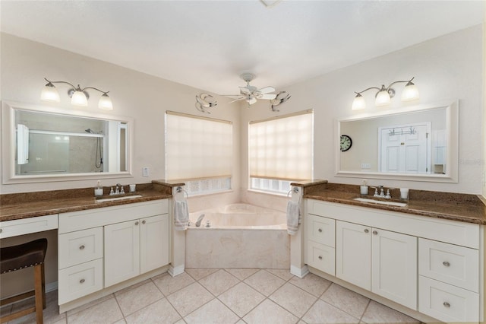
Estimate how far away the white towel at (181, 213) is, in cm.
230.1
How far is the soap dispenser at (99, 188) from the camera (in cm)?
219.3
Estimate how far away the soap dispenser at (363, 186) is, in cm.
228.1
